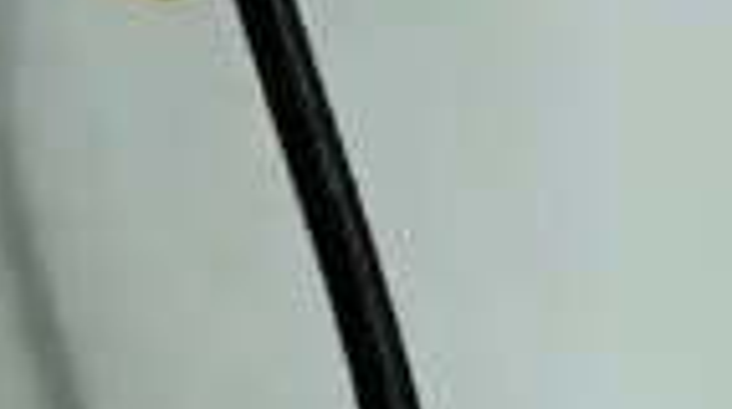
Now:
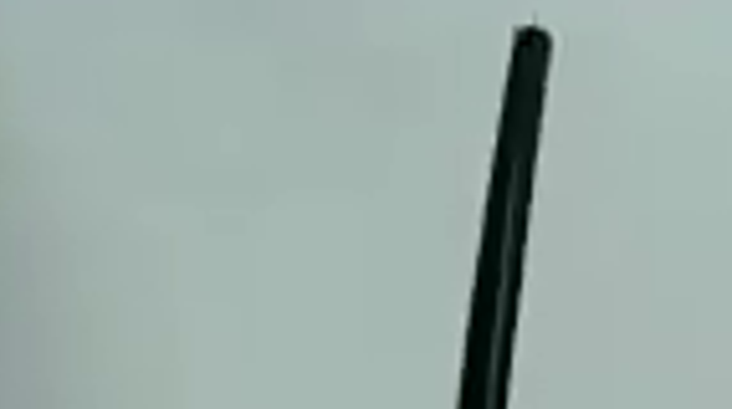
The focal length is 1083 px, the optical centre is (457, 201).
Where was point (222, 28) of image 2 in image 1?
out of view
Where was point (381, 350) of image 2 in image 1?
out of view
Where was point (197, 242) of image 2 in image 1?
out of view
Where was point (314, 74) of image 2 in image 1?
out of view
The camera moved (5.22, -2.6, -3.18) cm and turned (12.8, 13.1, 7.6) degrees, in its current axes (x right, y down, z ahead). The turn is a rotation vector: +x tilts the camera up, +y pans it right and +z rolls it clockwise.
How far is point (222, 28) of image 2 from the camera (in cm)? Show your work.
Match in image 1: out of view, so can't triangulate
Estimated depth ≈ 37.9 cm
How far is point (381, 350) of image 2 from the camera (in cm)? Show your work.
Match in image 1: out of view, so can't triangulate
Estimated depth ≈ 30.7 cm
